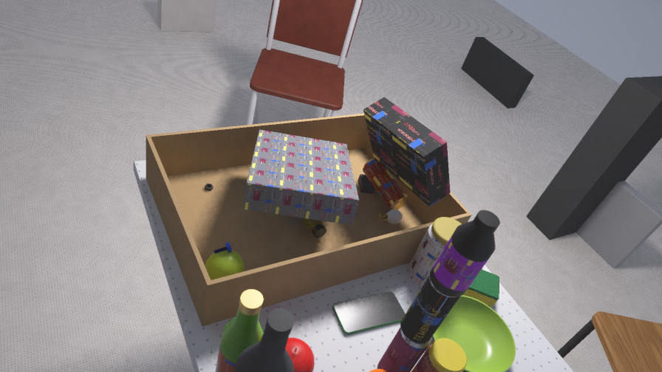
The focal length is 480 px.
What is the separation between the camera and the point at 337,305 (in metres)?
0.93

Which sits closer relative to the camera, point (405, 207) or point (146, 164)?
point (146, 164)

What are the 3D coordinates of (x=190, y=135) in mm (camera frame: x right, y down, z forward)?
(-306, -110, 1044)

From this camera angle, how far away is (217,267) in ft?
2.83

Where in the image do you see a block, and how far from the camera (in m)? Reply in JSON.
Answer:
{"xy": [365, 184], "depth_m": 1.209}

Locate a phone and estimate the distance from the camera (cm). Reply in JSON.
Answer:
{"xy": [368, 312], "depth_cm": 94.0}

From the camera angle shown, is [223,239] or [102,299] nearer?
[223,239]

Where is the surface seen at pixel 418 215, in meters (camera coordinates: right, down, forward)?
(0.219, 0.075, 1.204)

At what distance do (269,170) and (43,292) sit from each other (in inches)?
48.78

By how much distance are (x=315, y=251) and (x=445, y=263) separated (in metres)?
0.43

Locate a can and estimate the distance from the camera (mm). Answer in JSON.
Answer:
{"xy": [402, 354], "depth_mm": 784}

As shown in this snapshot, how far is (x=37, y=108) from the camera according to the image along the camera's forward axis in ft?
7.84

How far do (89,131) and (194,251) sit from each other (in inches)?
73.27

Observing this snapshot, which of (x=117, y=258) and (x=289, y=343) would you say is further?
(x=117, y=258)

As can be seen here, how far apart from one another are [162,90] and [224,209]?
1.96 metres

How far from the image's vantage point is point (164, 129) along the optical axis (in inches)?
98.95

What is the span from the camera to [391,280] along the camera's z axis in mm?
1028

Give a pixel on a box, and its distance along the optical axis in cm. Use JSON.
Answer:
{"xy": [408, 150], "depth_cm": 99.4}

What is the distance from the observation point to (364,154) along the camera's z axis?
134.4 centimetres

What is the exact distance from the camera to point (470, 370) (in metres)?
0.89

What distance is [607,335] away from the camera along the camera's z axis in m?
1.56
